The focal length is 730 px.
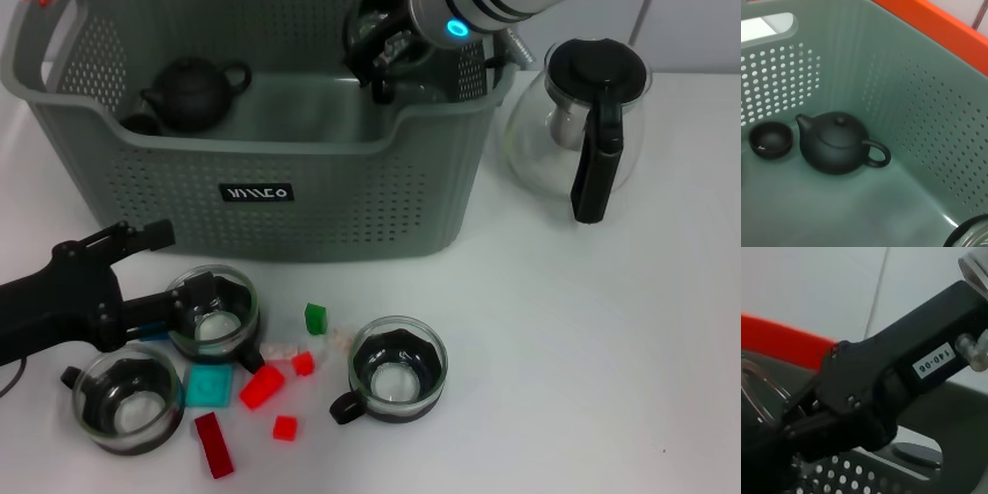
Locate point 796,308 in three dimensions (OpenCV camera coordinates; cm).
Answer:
(-5.6, -5.1, 60.1)

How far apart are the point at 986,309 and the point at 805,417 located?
0.119m

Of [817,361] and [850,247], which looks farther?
[850,247]

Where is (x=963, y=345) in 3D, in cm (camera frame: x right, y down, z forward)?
(5.3, -1.3, 38.8)

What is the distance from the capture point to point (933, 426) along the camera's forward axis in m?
0.438

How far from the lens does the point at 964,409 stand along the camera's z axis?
0.425 m

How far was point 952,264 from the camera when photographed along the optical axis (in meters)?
0.792

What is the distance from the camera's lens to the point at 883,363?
0.397m

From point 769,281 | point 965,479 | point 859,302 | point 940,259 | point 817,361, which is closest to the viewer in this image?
point 965,479

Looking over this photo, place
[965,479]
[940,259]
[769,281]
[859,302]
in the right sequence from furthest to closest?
1. [940,259]
2. [859,302]
3. [769,281]
4. [965,479]

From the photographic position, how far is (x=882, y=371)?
0.395 meters

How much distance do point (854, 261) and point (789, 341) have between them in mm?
168

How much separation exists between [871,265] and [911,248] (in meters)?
0.066

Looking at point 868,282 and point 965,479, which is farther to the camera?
point 868,282

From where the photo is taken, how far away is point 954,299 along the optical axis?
397 millimetres

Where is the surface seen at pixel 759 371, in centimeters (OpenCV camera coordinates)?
(-7.0, 0.0, 48.6)

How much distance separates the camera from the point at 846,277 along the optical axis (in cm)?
64.3

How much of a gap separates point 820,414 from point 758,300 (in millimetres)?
179

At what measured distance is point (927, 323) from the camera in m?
0.398

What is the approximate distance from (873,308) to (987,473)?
0.378 meters

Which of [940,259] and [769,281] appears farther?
[940,259]

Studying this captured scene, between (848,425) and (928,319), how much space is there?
2.86 inches

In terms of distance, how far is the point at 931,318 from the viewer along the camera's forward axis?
398 millimetres
